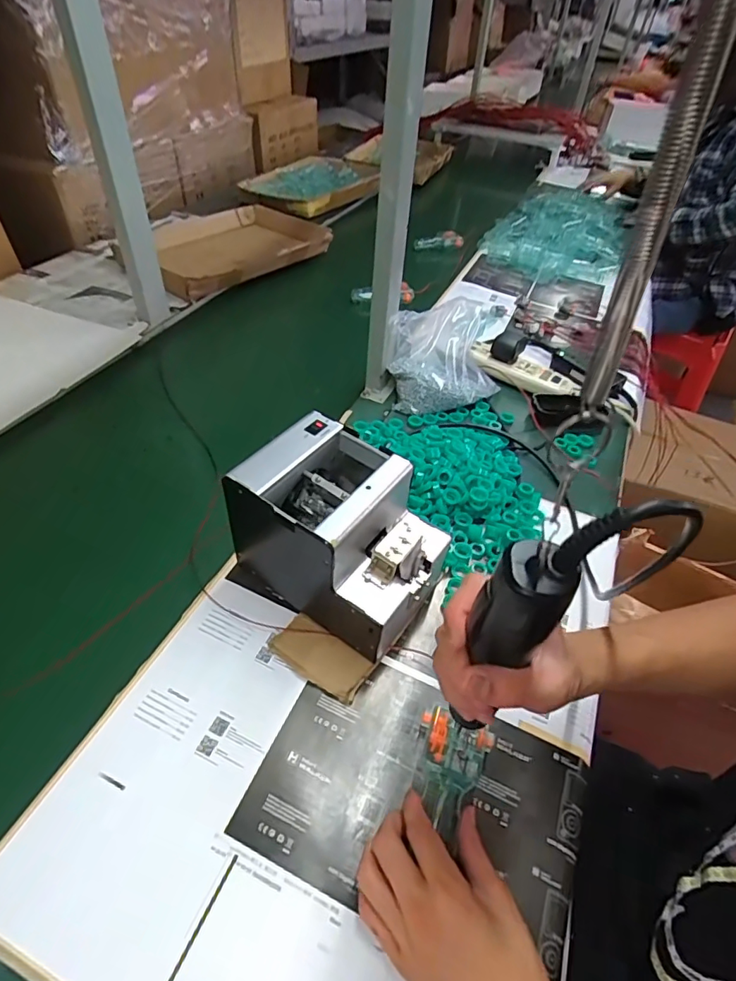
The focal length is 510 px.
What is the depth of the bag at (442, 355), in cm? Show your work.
Edges: (449, 300), (448, 410)
Real size ≈ 16.9 cm
Size in pixels = √((449 - 448)² + (410 - 300)²) = 110 px
Distance = focal length × real size / size in pixels = 510 × 16.9 / 110 = 78.4 cm
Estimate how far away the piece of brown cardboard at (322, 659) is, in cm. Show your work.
Edges: (281, 630), (361, 687)
Real size ≈ 9.5 cm
Size in pixels = √((361 - 281)² + (687 - 630)²) = 98 px
Distance = focal length × real size / size in pixels = 510 × 9.5 / 98 = 49.4 cm
